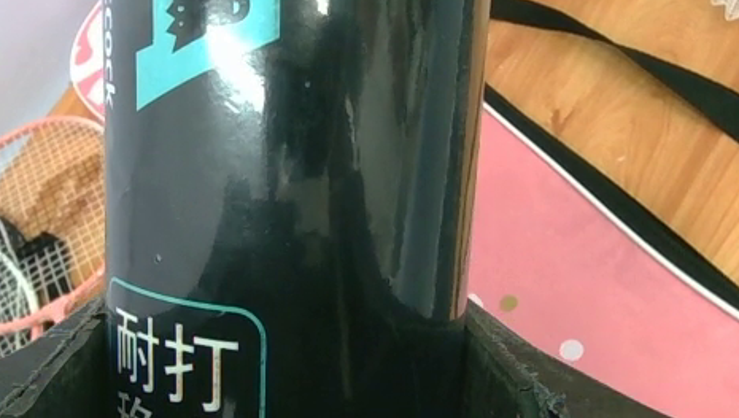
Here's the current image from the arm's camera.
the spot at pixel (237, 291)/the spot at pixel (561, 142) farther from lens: spot at pixel (561, 142)
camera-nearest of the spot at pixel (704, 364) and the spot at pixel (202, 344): spot at pixel (202, 344)
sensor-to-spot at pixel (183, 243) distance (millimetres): 91
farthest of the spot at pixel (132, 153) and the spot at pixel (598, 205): spot at pixel (598, 205)
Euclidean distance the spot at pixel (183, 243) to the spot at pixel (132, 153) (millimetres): 15
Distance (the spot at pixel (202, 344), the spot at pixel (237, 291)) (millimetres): 9
